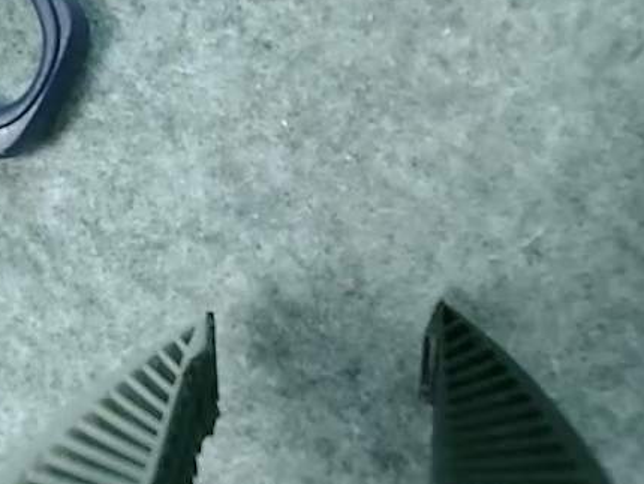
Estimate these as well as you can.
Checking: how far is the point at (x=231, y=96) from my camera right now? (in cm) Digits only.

12.0

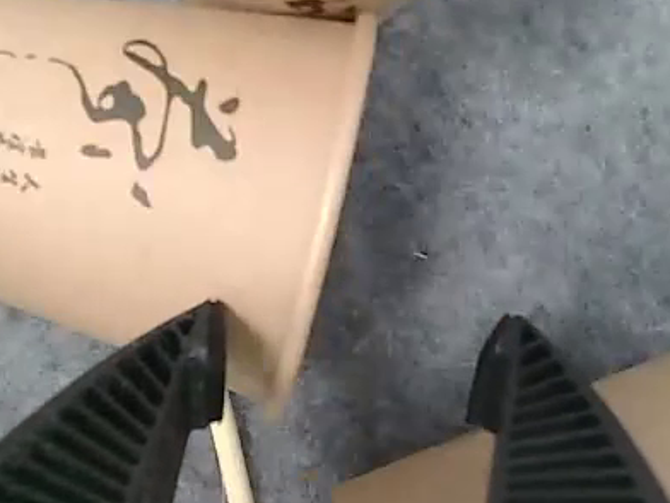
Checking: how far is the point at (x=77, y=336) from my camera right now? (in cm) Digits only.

16.6

